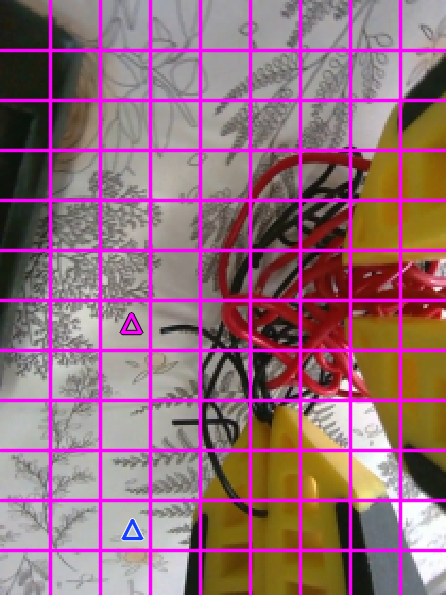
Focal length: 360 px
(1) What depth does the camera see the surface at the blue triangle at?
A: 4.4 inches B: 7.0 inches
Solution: B
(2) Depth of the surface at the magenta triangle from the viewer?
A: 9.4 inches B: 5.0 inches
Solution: B
